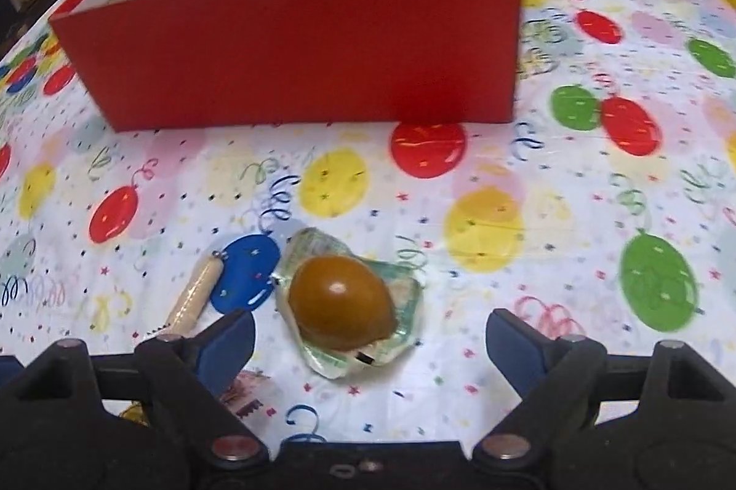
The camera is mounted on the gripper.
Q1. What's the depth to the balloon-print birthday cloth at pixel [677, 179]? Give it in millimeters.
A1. The z-distance from the camera to the balloon-print birthday cloth at pixel [677, 179] is 218 mm.

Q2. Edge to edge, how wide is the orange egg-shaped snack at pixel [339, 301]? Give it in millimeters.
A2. The orange egg-shaped snack at pixel [339, 301] has a width of 39 mm.

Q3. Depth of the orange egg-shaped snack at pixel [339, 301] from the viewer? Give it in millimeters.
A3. Relative to the camera, the orange egg-shaped snack at pixel [339, 301] sits at a depth of 172 mm.

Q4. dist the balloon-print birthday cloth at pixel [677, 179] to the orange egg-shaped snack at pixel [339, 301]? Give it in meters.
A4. A straight line from the balloon-print birthday cloth at pixel [677, 179] to the orange egg-shaped snack at pixel [339, 301] would be 0.197 m long.

